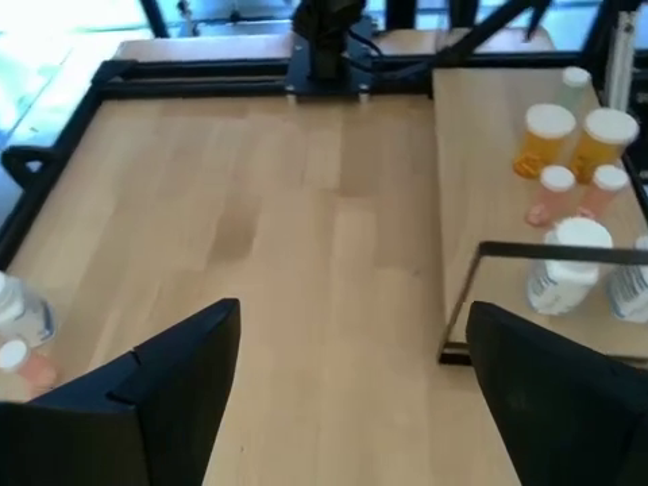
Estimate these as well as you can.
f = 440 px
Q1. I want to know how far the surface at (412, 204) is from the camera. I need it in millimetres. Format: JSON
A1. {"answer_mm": 527}

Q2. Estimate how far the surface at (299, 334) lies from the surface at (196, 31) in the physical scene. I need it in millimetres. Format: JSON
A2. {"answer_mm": 2463}

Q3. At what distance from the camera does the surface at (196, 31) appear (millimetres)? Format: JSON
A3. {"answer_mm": 2427}

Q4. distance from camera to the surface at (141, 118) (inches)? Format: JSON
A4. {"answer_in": 25.9}

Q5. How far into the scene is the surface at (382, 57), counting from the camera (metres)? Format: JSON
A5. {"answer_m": 0.666}

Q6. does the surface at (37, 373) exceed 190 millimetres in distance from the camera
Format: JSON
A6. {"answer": true}

